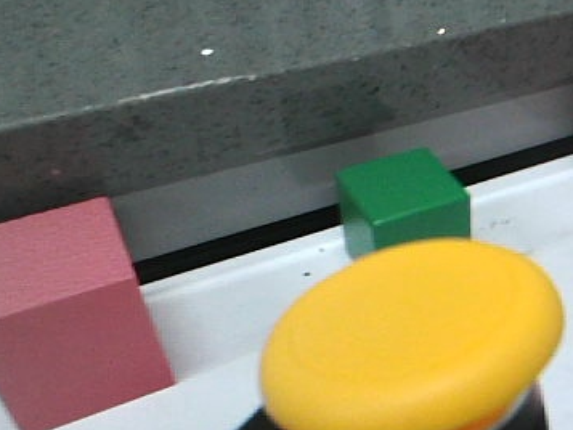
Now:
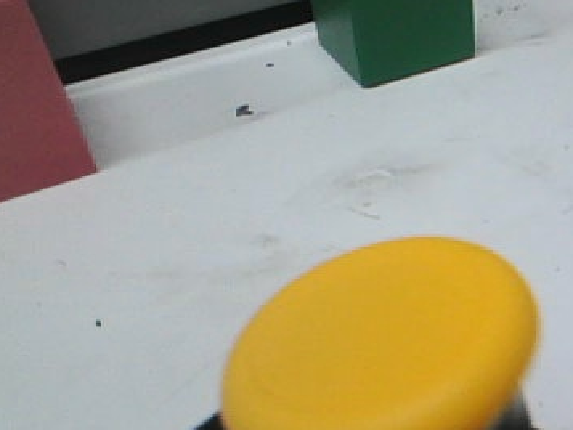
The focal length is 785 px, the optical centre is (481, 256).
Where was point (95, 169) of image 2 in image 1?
[173, 381]
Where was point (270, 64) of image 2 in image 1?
[307, 273]
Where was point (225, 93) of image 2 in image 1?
[272, 303]
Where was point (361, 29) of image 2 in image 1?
hidden
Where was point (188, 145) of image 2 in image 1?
[243, 358]
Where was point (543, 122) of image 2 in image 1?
hidden
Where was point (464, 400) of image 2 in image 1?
moved
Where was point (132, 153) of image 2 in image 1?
[198, 364]
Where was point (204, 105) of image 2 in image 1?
[254, 315]
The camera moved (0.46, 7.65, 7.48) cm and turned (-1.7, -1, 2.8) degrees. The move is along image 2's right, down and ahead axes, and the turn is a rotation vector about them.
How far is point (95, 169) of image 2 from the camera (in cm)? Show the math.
Same point in image 1: (173, 381)
Lens distortion: small
Corrected for the turn = (173, 381) rotated by (1.7, 1, -2.8) degrees = (196, 371)
Shift in y = 371 − 169 = 202 px
Pixels from centre = 371 − 256 = 115 px
Depth = (focal length × move down − pixels from centre × move ahead) / shift = (785 × 7.65 − 115 × 7.48) / 202 = (6005.25 − 860.2) / 202 = 5145.05 / 202 = 25.5 cm
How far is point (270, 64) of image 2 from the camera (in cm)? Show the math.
Same point in image 1: (307, 273)
Lens distortion: small
Corrected for the turn = (307, 273) rotated by (1.7, 1, -2.8) degrees = (322, 258)
Shift in y = 258 − 64 = 194 px
Pixels from centre = 258 − 256 = 2 px
Depth = (focal length × move down − pixels from centre × move ahead) / shift = (785 × 7.65 − 2 × 7.48) / 194 = (6005.25 − 14.96) / 194 = 5990.29 / 194 = 30.9 cm
